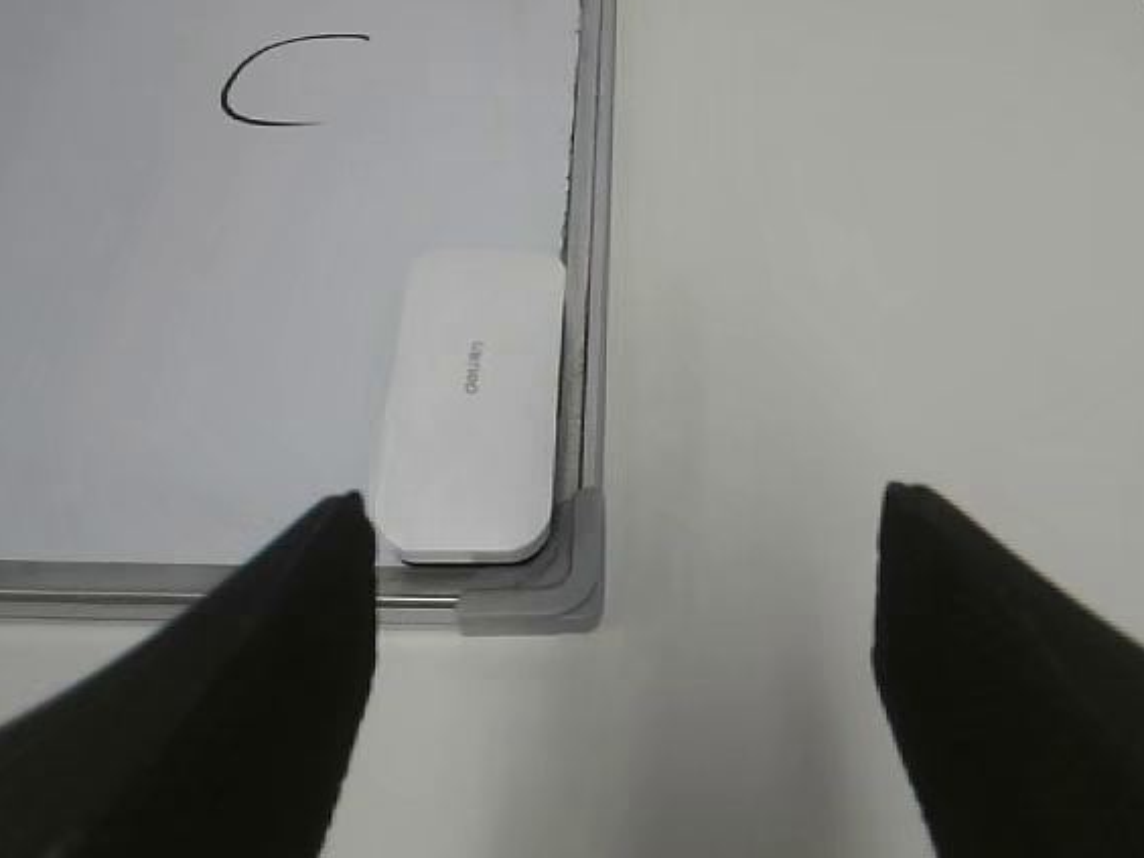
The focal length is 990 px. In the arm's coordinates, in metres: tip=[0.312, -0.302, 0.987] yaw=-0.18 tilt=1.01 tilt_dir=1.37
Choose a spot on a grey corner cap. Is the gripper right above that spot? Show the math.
Grey corner cap: at (558, 601)
Going straight down, the gripper lands at: (590, 825)
Error right in the picture ≈ -0.010 m
Error up in the picture ≈ 0.064 m
Picture right, in the arm's axes = (cos(yaw), sin(yaw)) = (cos(-0.18), sin(-0.18)) = (0.984, -0.179)
Picture up, in the arm's axes = (-sin(yaw), cos(yaw)) = (0.179, 0.984)
Move = error right × picture right + error up × picture up = -0.010 × (0.984, -0.179) + 0.064 × (0.179, 0.984) = (0.002, 0.065) m
New position = tip + move = (0.312, -0.302) + (0.002, 0.065) = (0.314, -0.237) m
Length of the move = √(0.002² + 0.065²) = 0.065 m
Lined up (within 0.02 m)? 0.065 ≥ 0.02, so no
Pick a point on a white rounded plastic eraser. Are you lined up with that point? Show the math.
White rounded plastic eraser: at (463, 467)
Going straight down, the gripper lands at: (590, 825)
Error right in the picture ≈ -0.043 m
Error up in the picture ≈ 0.109 m
Picture right, in the arm's axes = (cos(yaw), sin(yaw)) = (cos(-0.18), sin(-0.18)) = (0.984, -0.179)
Picture up, in the arm's axes = (-sin(yaw), cos(yaw)) = (0.179, 0.984)
Move = error right × picture right + error up × picture up = -0.043 × (0.984, -0.179) + 0.109 × (0.179, 0.984) = (-0.023, 0.115) m
New position = tip + move = (0.312, -0.302) + (-0.023, 0.115) = (0.289, -0.187) m
Length of the move = √((-0.023)² + 0.115²) = 0.117 m
Lined up (within 0.02 m)? 0.117 ≥ 0.02, so no
